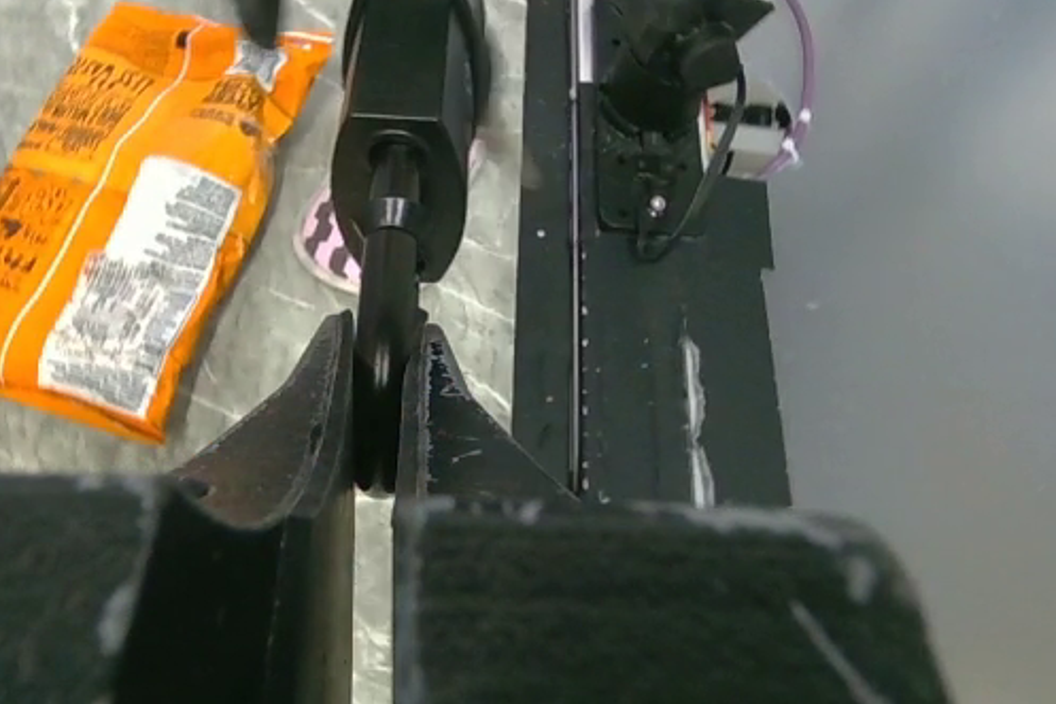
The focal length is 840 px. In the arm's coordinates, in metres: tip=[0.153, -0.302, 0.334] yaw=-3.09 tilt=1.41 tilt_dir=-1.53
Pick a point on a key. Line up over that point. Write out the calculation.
Key: pixel (377, 403)
Spot straight below the gripper: (393, 340)
Offset right in the picture ~ -0.001 m
Offset up in the picture ~ -0.025 m
Picture right, in the arm's axes = (cos(yaw), sin(yaw)) = (cos(-3.09), sin(-3.09)) = (-0.999, -0.052)
Picture up, in the arm's axes = (-sin(yaw), cos(yaw)) = (0.052, -0.999)
Move = offset right * picture right + offset up * picture up = -0.001 * (-0.999, -0.052) + (-0.025) * (0.052, -0.999) = (0.000, 0.025) m
Goal = tip + move = (0.153, -0.302) + (0.000, 0.025) = (0.153, -0.277) m
Distance to move = sqrt(0.000**2 + 0.025**2) = 0.025 m
Already lined up (within 0.02 m)? 0.025 >= 0.02, so no
